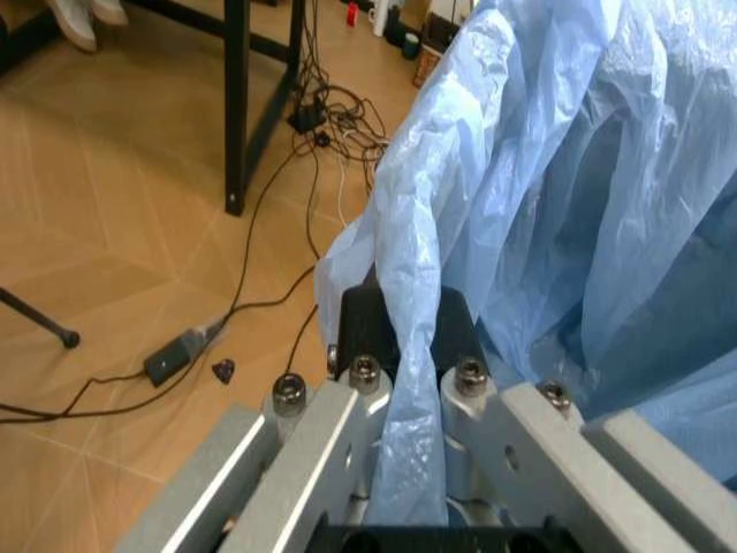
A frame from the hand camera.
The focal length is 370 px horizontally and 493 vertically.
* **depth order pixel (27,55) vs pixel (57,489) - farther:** Pixel (27,55).
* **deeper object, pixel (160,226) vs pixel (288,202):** Pixel (288,202).
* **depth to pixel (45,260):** 97.8 centimeters.
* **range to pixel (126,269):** 103.0 centimeters.
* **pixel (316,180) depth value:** 143.6 centimeters.
